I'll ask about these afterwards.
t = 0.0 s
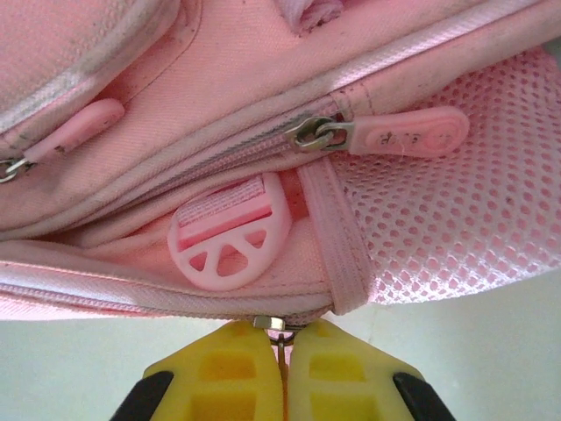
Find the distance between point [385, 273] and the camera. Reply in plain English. Roughly 80 mm from the viewpoint.
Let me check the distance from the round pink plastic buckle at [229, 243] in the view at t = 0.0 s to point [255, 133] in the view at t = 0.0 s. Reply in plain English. The distance is about 28 mm.
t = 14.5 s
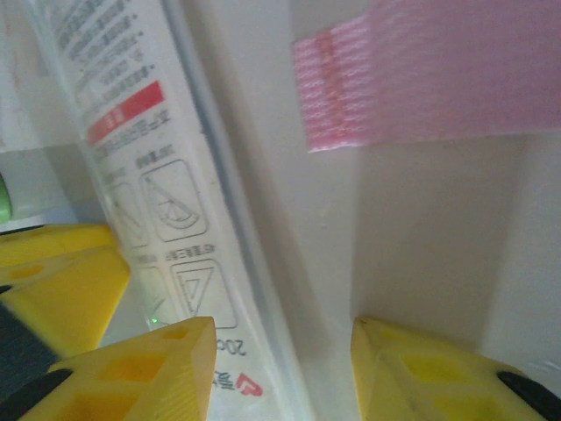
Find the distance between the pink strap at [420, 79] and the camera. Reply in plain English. About 63 mm.
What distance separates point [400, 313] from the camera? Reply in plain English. The depth is 85 mm.
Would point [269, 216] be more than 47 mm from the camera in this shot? yes
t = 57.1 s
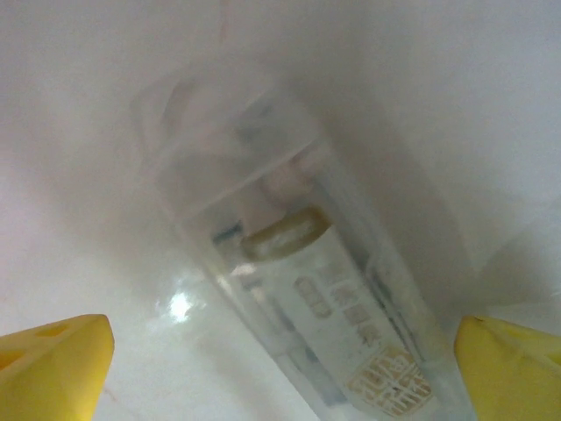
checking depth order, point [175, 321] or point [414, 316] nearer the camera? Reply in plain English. Point [414, 316] is nearer the lens.
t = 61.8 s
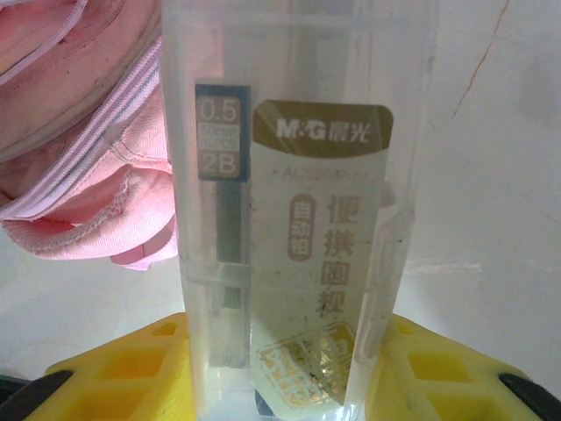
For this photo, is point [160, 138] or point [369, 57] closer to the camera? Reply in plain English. Point [369, 57], I think.
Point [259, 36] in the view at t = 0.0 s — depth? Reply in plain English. 86 mm or so.
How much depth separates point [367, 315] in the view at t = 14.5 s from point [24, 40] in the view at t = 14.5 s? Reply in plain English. Something like 67 mm.
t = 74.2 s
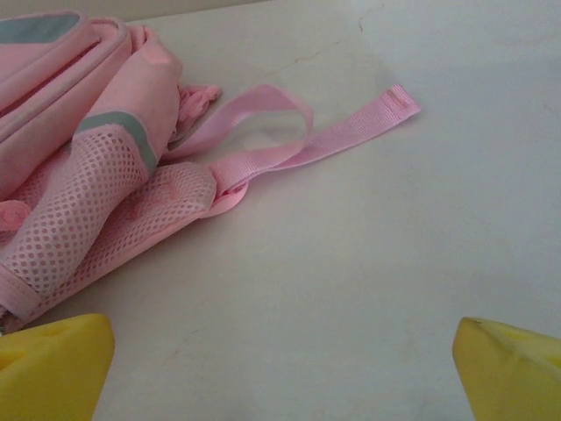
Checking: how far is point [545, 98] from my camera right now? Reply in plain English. Maybe 211 mm.
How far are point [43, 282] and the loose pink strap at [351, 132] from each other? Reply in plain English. Around 183 mm.
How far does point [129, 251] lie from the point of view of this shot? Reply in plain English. Roughly 171 mm from the viewpoint.
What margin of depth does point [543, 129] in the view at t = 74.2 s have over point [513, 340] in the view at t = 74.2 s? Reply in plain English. Depth difference is 121 mm.
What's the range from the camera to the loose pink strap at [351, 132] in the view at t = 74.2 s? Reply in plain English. The depth is 222 mm.
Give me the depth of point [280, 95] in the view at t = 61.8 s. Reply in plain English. Around 63 mm.
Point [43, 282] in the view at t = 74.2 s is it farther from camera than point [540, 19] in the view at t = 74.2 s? no
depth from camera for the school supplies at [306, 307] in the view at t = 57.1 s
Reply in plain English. It's about 85 mm away.
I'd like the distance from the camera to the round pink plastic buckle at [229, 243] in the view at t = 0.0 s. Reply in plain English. Depth: 86 mm.
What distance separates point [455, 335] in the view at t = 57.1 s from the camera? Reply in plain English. Roughly 95 mm.
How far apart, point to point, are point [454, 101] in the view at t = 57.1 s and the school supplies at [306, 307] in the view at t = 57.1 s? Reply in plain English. I get 59 mm.
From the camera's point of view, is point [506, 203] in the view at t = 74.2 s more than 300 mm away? no
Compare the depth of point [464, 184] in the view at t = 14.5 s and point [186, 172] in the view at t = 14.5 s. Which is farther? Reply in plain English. That would be point [186, 172] in the view at t = 14.5 s.
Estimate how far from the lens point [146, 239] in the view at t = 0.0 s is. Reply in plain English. Estimated at 92 mm.
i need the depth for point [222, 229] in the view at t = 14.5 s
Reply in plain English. Depth: 109 mm.
